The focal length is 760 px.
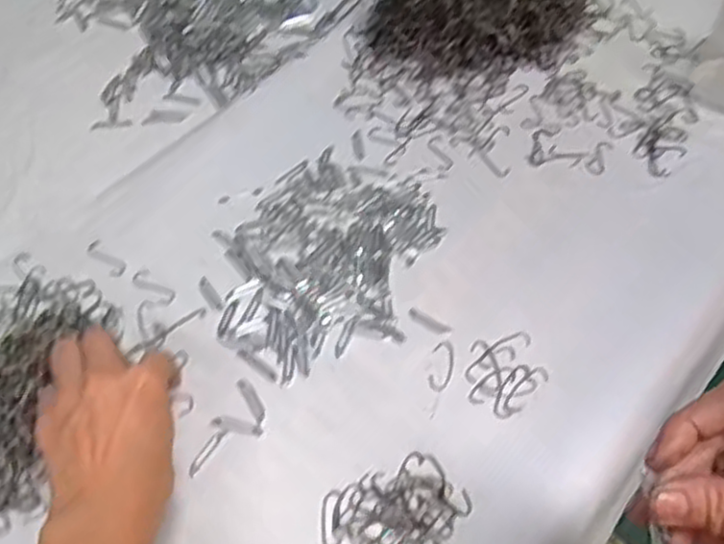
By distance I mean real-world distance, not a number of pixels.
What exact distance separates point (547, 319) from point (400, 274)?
10.8cm

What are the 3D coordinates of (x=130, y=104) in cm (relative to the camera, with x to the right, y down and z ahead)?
(-20.2, -14.6, 66.6)

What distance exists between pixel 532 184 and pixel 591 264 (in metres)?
0.085

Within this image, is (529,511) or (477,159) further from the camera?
(477,159)

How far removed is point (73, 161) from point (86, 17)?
19.0cm

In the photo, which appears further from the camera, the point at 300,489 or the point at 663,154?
the point at 663,154

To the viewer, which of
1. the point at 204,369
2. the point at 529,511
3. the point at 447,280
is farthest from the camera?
the point at 447,280

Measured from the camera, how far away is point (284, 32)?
72.1 centimetres

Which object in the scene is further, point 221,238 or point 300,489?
point 221,238

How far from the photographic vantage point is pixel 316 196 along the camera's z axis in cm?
59.6

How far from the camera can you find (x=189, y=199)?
598 millimetres

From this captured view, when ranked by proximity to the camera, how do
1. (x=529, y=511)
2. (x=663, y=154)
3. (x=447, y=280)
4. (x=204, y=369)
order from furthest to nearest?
(x=663, y=154) → (x=447, y=280) → (x=204, y=369) → (x=529, y=511)

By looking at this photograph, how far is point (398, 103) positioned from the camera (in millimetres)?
668

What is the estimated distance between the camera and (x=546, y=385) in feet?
1.659

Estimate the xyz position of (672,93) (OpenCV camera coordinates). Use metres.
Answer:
(0.273, -0.157, 0.672)

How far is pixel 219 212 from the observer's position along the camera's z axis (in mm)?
590

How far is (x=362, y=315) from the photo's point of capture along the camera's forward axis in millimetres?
533

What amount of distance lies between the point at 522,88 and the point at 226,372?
36.9 cm

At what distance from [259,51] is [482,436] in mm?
412

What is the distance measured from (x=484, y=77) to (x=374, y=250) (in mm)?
224

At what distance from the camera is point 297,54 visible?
0.701m

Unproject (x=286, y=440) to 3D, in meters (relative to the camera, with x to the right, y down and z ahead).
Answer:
(-0.047, 0.106, 0.480)

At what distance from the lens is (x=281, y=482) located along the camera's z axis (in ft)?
1.522
